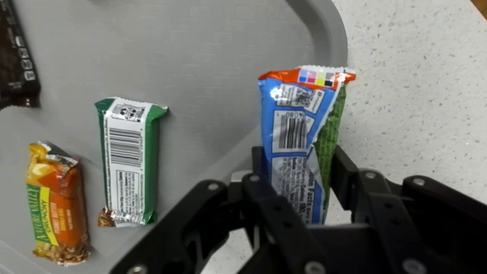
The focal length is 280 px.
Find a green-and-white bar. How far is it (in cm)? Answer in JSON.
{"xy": [129, 160], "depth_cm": 22.7}
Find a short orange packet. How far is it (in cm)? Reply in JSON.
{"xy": [57, 205], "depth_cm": 24.5}
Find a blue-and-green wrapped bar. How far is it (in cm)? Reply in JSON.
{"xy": [293, 126], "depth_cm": 14.0}
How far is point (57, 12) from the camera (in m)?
0.209
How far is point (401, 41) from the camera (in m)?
0.203
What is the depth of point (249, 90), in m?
0.222
